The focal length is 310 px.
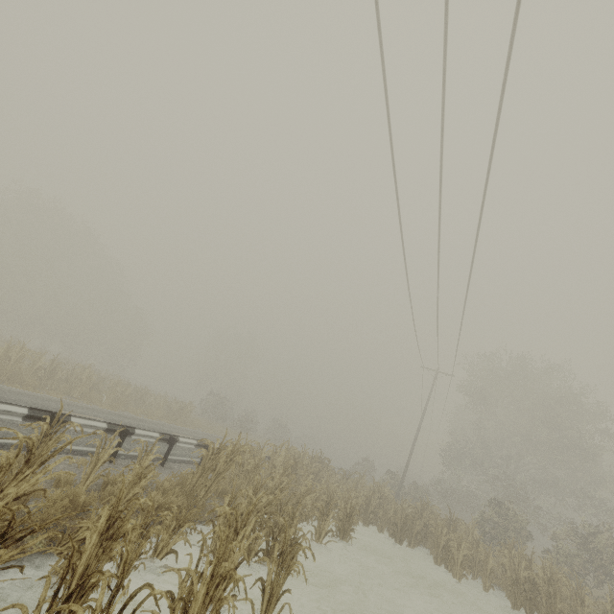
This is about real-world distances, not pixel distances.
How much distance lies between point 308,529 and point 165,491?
6.58 metres

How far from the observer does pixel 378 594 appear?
28.9ft

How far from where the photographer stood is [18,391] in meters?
11.8

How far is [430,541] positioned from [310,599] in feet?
30.6

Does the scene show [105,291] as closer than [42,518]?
No

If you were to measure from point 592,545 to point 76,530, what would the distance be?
21828 millimetres

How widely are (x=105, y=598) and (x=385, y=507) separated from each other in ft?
42.9

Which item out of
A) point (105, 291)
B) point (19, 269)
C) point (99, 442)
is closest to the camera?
point (99, 442)

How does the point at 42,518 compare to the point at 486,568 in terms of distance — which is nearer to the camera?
the point at 42,518

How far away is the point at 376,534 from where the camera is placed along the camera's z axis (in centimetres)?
1427

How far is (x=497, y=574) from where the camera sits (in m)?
12.9

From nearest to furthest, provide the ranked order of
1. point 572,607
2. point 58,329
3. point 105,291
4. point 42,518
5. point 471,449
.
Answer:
1. point 42,518
2. point 572,607
3. point 471,449
4. point 58,329
5. point 105,291

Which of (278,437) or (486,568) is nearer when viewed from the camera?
(486,568)

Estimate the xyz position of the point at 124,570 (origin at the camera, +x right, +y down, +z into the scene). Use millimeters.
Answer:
(-1721, 2480, 2891)

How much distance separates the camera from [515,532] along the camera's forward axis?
53.9 ft

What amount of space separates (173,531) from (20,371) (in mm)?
14379

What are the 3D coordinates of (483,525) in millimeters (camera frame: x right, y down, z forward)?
(10125, 12552, 17656)

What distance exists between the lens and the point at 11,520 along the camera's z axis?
279cm

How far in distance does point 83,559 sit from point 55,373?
1662 centimetres
